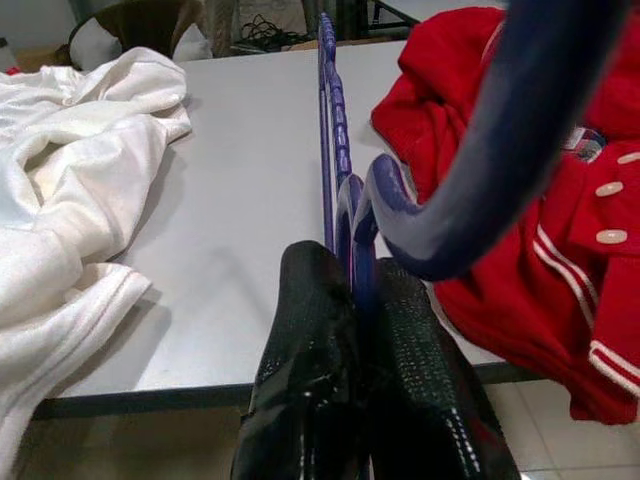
1. Depth estimate for the spot at pixel (557, 210), please. (Unit: centimetres)
21.2 centimetres
2. Find the distance between the spot at pixel (48, 355) and the camera. (Unit: centimetres)
19.3 centimetres
3. Please tell me the depth of the spot at pixel (38, 336) as seen from the camera. (Unit: centimetres)
18.9 centimetres
4. Of the spot at pixel (597, 144) and the spot at pixel (559, 220), which has the smaller depth?
the spot at pixel (559, 220)
5. the depth at the spot at pixel (234, 358), in centimetres?
19.8 centimetres
